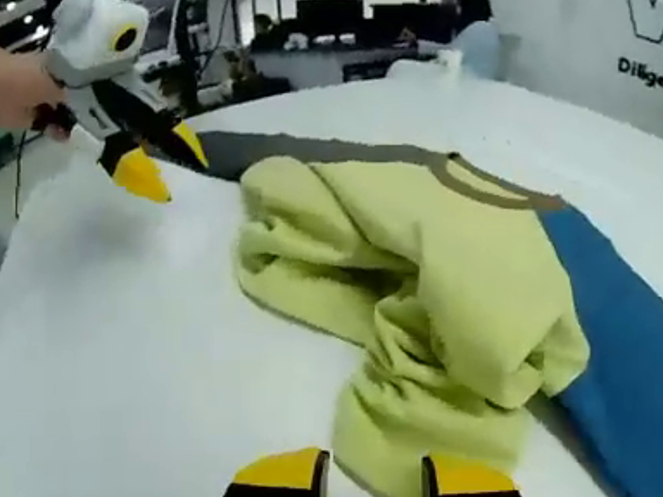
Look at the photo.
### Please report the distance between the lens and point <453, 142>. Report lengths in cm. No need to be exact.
Close to 43 centimeters.

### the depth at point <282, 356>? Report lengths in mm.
Depth: 175 millimeters.

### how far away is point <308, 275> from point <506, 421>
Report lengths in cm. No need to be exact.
About 13 centimeters, straight-line.

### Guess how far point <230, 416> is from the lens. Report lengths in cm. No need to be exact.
About 15 centimeters.

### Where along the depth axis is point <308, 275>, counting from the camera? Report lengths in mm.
The camera is 206 millimeters from point <308, 275>.

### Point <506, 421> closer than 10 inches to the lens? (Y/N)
Y

